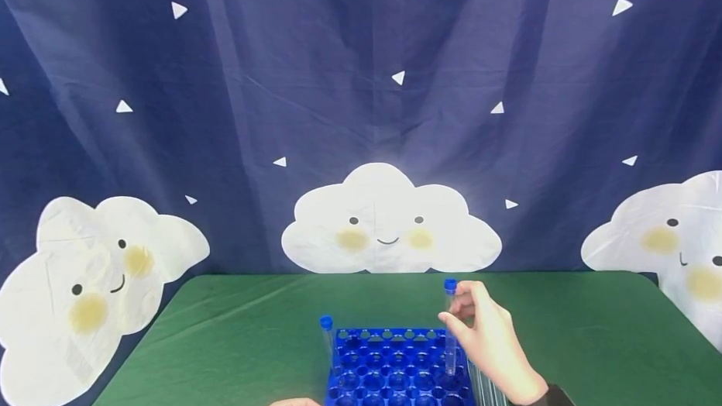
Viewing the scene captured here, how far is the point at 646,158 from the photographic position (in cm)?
62.2

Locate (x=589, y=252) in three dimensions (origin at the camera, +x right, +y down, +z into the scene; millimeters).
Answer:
(481, 114, 728)

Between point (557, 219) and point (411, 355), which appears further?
point (557, 219)

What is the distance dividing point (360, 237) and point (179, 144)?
1.259 feet

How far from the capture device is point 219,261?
0.84m

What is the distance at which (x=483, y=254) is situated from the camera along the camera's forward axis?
743 mm

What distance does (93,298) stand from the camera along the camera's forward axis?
1.959 feet

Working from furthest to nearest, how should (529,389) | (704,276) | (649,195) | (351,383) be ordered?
(649,195) > (704,276) > (351,383) > (529,389)

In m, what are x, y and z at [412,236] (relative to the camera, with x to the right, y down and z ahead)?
(0.108, 0.077, 0.746)

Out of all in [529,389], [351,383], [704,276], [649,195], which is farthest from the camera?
[649,195]

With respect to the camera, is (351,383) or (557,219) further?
(557,219)

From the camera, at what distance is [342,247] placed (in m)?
0.77

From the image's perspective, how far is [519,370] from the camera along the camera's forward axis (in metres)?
0.36

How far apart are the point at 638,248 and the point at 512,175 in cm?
34.0

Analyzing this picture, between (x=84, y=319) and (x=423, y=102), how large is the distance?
2.148 feet

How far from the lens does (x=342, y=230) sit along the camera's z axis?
0.75 meters

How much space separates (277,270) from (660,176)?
0.79 m

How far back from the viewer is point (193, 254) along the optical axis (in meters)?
0.83

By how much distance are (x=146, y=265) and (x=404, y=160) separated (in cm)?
55.0

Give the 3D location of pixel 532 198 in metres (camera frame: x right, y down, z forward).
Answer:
(0.327, -0.010, 0.676)

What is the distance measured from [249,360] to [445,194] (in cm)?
47.8

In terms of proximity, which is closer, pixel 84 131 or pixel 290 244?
pixel 84 131

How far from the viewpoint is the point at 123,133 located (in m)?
0.67
